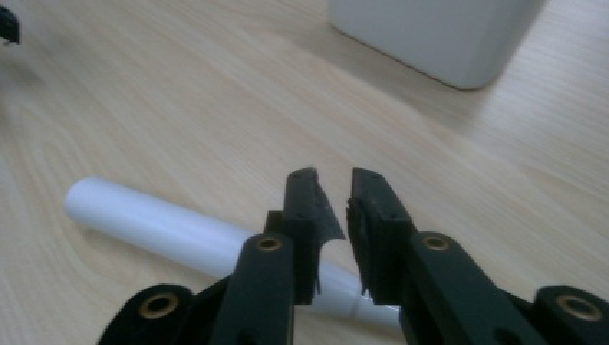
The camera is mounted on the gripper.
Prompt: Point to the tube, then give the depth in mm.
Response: column 157, row 222, 147 millimeters

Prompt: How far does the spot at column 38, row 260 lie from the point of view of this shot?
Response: approximately 162 millimeters

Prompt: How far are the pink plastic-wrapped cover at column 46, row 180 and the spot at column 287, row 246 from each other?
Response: no pink plastic-wrapped cover in view

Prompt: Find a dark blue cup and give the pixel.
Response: not in this picture

